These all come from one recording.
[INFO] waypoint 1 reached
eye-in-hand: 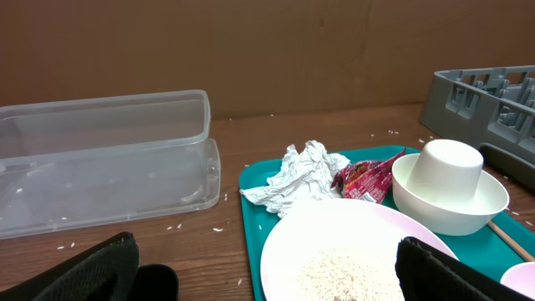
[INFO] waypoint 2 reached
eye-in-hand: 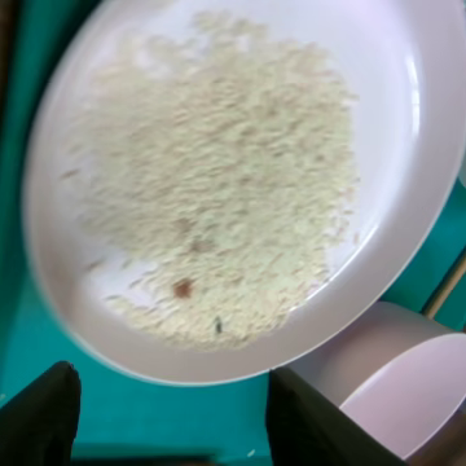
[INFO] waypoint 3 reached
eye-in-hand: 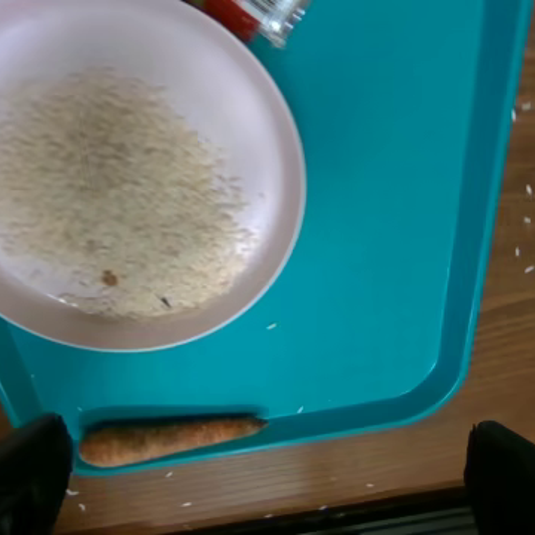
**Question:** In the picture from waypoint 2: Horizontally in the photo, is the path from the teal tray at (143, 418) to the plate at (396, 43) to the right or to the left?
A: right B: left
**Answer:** A

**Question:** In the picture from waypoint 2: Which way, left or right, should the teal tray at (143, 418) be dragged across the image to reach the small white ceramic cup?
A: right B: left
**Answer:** A

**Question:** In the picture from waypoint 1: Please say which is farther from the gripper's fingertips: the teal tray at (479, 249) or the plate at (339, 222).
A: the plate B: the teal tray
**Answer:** B

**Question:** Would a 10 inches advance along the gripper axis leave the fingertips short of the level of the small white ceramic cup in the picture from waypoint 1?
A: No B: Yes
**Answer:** A

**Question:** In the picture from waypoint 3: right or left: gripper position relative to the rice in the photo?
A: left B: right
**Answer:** B

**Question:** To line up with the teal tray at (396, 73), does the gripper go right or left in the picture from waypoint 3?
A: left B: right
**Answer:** B

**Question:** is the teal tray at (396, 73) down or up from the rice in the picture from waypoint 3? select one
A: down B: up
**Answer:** B

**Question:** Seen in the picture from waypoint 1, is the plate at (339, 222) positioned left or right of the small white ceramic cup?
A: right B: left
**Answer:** B

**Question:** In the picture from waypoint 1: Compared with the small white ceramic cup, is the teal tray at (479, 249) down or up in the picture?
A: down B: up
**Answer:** A

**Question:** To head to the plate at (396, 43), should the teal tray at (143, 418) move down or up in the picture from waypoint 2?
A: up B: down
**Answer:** A

